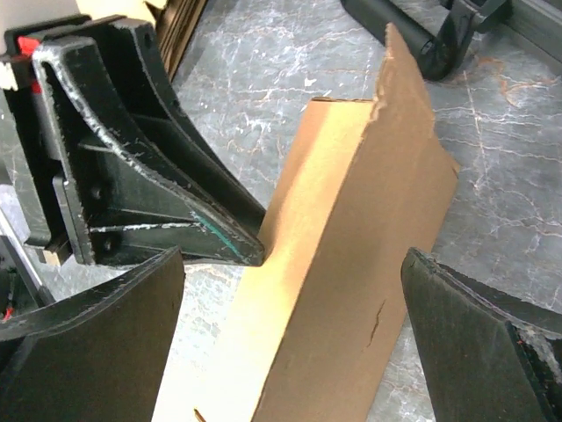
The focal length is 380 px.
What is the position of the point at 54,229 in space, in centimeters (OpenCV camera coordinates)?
(-10.1, 0.8, 17.3)

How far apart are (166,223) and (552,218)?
20.6cm

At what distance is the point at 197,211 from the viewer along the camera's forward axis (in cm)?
17.4

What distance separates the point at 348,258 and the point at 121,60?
0.14 m

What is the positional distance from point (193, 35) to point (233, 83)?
0.318ft

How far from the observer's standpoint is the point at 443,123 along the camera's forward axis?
248 mm

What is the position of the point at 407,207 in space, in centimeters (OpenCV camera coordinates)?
(6.3, -0.2, 18.8)

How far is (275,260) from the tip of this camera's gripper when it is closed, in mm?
37

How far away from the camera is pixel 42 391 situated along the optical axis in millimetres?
67

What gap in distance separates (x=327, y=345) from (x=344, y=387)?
1.54 inches

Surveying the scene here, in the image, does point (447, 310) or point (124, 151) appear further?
point (124, 151)

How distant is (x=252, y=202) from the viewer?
0.20 metres

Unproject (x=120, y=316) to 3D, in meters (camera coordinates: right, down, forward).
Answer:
(-0.040, 0.027, 0.096)

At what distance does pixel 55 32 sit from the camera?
0.15 m

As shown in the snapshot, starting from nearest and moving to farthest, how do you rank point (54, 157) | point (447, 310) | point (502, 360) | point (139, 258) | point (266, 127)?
point (502, 360) → point (447, 310) → point (54, 157) → point (139, 258) → point (266, 127)

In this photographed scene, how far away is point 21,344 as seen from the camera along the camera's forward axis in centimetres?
6.3

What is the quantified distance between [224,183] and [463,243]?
0.15 m

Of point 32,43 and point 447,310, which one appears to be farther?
point 32,43

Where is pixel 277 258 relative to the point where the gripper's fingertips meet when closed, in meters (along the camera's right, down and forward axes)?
(-0.006, 0.006, 0.034)

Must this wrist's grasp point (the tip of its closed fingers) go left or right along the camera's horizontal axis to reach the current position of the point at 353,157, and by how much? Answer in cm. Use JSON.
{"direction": "right", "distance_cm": 2.6}

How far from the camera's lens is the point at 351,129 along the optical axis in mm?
169

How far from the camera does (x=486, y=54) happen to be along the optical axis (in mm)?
241

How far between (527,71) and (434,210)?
106 millimetres

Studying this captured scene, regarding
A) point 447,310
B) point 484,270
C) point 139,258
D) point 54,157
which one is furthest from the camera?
point 484,270

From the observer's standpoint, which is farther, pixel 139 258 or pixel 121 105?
pixel 139 258

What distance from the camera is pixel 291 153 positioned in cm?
19.8

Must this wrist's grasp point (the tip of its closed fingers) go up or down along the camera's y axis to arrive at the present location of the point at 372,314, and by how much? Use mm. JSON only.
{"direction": "down", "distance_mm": 38}
